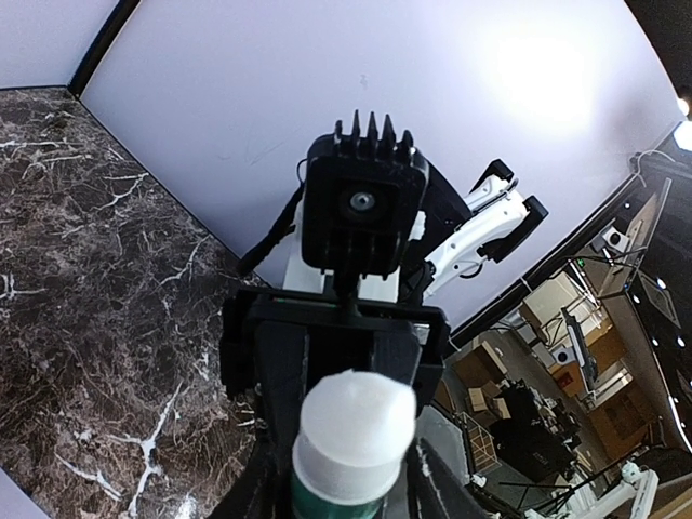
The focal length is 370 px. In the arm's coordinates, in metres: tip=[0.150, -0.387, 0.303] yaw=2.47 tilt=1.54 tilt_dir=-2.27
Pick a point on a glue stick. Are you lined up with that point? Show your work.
Glue stick: pixel (351, 427)
Going straight down, the gripper lands: below the image
Gap right in the image ~ -0.024 m
Gap up in the image ~ -0.016 m, ignoring height (the point only appears above the landing spot because of the viewpoint)
Image right, in the arm's axes = (cos(yaw), sin(yaw)) = (cos(2.47), sin(2.47)) = (-0.783, 0.622)
Image up, in the arm's axes = (-sin(yaw), cos(yaw)) = (-0.622, -0.783)
Move = gap right * image right + gap up * image up = -0.024 * (-0.783, 0.622) + (-0.016) * (-0.622, -0.783) = (0.029, -0.002) m
Goal = tip + move = (0.150, -0.387) + (0.029, -0.002) = (0.179, -0.389) m
Distance to move = sqrt(0.029**2 + (-0.002)**2) = 0.029 m
Lined up (within 0.02 m)? 0.029 >= 0.02, so no
